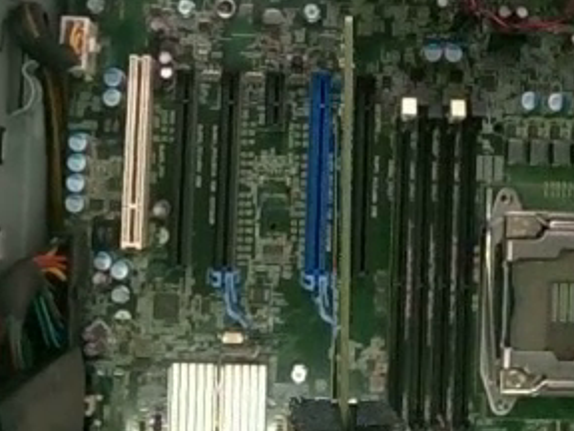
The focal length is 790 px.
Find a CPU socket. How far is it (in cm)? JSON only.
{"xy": [565, 314], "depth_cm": 35.8}
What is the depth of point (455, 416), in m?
0.35
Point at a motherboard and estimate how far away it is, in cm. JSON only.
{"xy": [449, 204], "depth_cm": 36.0}
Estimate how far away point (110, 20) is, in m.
0.36
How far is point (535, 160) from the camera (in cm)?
36.0
